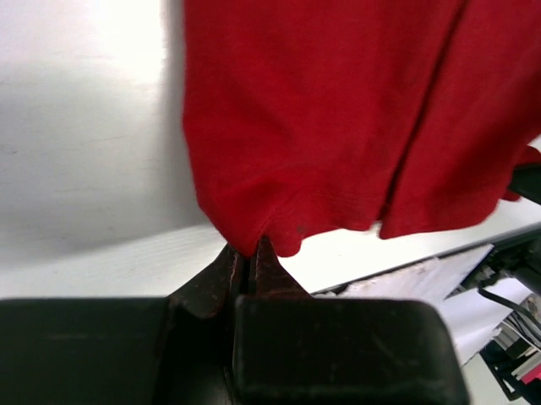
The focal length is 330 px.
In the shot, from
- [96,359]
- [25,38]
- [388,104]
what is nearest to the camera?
[96,359]

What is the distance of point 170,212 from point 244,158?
42 millimetres

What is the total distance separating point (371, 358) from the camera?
0.101 ft

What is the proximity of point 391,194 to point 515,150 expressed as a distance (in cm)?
7.9

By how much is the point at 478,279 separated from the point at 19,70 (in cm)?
46.6

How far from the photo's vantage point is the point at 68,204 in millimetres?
124

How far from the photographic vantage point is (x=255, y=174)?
0.14 metres

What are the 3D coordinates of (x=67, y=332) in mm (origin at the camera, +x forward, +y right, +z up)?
(33, -20, -13)

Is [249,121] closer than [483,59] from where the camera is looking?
Yes

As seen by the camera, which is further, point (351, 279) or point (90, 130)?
point (351, 279)

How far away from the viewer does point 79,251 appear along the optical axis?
139mm

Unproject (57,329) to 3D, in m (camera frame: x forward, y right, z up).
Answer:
(0.033, -0.021, -0.012)

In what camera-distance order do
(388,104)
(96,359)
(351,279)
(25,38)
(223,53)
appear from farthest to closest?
(351,279) → (388,104) → (223,53) → (25,38) → (96,359)

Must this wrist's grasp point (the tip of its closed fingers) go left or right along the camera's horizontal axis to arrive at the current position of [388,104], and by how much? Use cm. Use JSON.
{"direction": "right", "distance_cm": 6.4}

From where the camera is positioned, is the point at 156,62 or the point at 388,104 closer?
the point at 156,62

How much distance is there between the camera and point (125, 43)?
0.330 feet

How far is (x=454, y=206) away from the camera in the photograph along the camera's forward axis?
21.8 centimetres

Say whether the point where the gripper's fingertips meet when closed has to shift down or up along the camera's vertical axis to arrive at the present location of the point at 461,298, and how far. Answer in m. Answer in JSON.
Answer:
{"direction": "down", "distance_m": 0.111}

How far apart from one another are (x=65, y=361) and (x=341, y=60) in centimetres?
13.3

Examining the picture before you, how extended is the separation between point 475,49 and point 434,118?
0.115 feet

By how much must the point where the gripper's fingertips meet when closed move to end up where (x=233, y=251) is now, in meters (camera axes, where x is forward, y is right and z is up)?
(-0.029, -0.006, 0.000)

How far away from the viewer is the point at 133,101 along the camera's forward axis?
0.368 ft

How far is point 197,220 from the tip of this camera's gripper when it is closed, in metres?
0.03

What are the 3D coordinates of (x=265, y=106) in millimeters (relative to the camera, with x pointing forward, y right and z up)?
(127, 1, 38)

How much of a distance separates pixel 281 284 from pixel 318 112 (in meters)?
0.08

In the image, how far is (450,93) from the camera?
0.548ft

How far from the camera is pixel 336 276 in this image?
0.25 m
